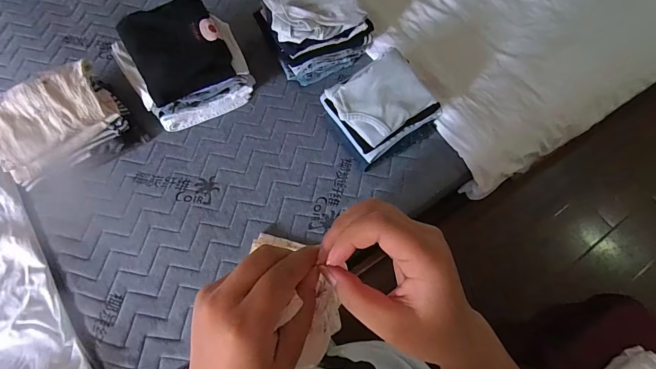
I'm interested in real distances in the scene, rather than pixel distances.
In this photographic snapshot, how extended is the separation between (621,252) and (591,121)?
0.86 metres

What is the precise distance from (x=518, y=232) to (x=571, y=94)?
684mm

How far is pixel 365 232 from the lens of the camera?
0.652 feet

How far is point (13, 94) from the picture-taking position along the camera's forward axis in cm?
73.7

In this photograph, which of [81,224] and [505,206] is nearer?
[81,224]

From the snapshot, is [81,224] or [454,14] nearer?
[81,224]

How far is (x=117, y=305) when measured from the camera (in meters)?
0.75

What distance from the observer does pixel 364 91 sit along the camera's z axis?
0.81 m

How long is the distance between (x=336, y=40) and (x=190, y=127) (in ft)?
1.49

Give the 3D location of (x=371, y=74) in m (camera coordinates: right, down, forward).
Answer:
(0.100, -0.254, 0.819)

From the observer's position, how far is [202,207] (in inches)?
33.13

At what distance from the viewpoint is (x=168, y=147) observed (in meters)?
0.90

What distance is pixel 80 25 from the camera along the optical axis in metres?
1.03

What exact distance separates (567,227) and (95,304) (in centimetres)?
186.6

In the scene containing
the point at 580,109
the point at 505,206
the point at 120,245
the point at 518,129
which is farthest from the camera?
the point at 505,206

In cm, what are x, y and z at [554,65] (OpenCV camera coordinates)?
(67.6, -35.8, 108.4)

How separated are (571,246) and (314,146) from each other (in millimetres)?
1442

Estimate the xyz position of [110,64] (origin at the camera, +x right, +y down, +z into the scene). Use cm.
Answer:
(-62.4, -34.3, 99.0)

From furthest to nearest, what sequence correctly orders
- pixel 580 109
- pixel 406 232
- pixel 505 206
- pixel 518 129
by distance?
pixel 505 206 > pixel 580 109 > pixel 518 129 > pixel 406 232

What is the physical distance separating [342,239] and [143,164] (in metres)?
0.83

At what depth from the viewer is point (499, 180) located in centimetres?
96.1

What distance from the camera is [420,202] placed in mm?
922
